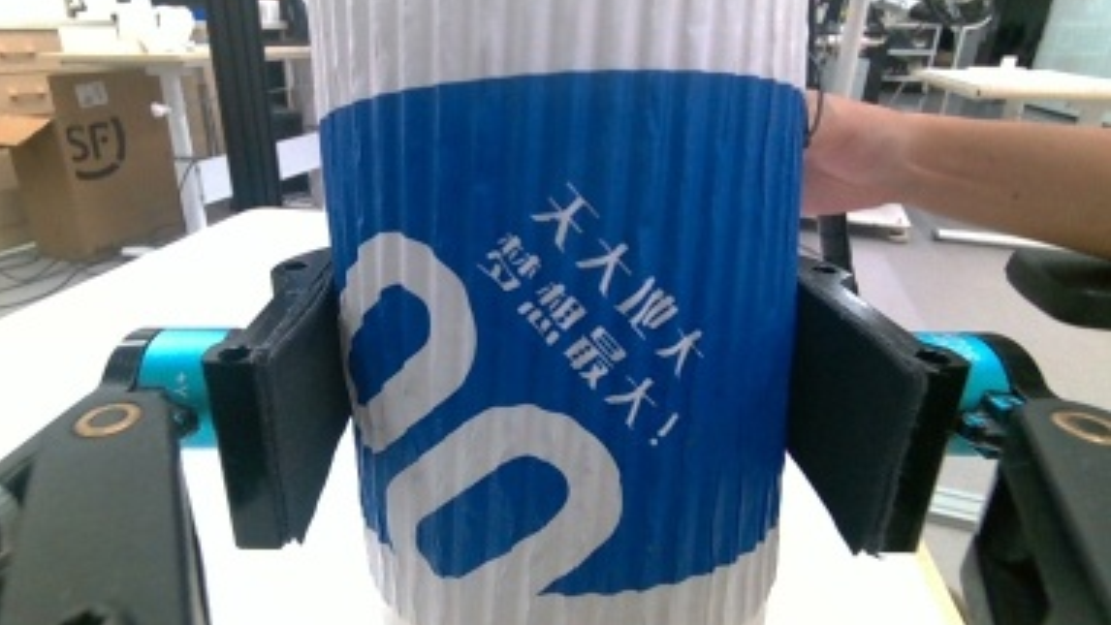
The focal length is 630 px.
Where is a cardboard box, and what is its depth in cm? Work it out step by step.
Pixel: (88, 152)
Edges: (55, 78), (101, 252)
Span in pixels = √((101 - 55)² + (252 - 78)²) = 180 px
Real span ≈ 61.4 cm
Depth = focal length × real span / span in pixels = 630 × 61.4 / 180 = 214.9 cm
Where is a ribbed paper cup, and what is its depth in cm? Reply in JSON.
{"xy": [559, 74], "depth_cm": 6.2}
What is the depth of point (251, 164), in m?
1.374
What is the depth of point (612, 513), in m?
0.071
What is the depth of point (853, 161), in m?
0.341
